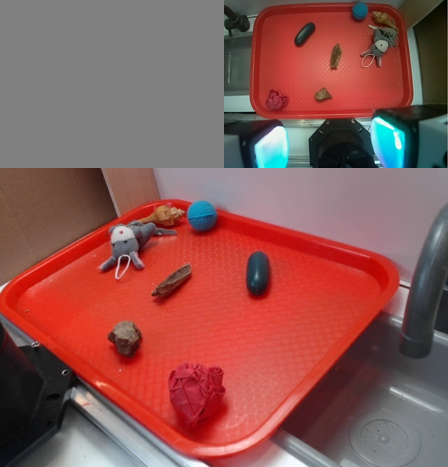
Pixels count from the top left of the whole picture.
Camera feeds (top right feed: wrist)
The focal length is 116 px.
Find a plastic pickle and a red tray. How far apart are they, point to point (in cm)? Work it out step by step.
Plastic pickle: at (304, 34), depth ≈ 28.7 cm
Red tray: at (294, 77), depth ≈ 29.5 cm
Difference across the image ≈ 11.2 cm
Depth difference = 29.5 − 28.7 = 0.8 cm
Straight-line distance = √(difference across the image² + depth difference²) = √(11.2² + 0.8²) = 11.2 cm
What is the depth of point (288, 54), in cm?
30.0
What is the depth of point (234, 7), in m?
0.278
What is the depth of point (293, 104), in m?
0.289
